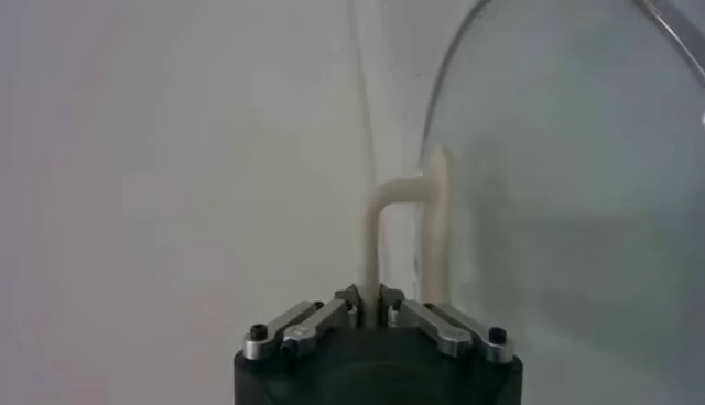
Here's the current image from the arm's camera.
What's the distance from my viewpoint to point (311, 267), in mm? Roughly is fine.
Its depth is about 537 mm.
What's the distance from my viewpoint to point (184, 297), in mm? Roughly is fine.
Its depth is about 512 mm.
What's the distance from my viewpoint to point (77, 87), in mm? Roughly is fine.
Its depth is about 493 mm.
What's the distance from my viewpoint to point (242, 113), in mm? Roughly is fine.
Its depth is about 526 mm.
